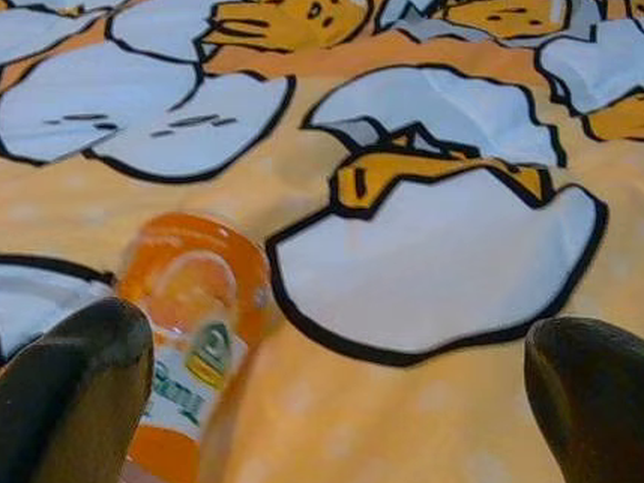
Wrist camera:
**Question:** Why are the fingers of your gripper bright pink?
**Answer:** They aren't pink; the gripper fingers in view are dark, nearly black.

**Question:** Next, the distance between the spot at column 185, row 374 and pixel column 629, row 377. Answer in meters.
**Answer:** 0.139

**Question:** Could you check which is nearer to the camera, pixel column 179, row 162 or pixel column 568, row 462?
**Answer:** pixel column 568, row 462

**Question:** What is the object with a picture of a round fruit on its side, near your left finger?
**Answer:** It looks like a drink container, such as a can or bottle, with a fruit design on it.

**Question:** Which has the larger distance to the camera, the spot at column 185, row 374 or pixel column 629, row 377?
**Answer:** spot at column 185, row 374

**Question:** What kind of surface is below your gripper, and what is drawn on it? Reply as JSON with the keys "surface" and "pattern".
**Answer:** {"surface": "printed fabric or sheet", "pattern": "cartoon eggs with cracked shells"}

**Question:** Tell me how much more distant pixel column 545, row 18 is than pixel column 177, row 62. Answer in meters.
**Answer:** 0.090

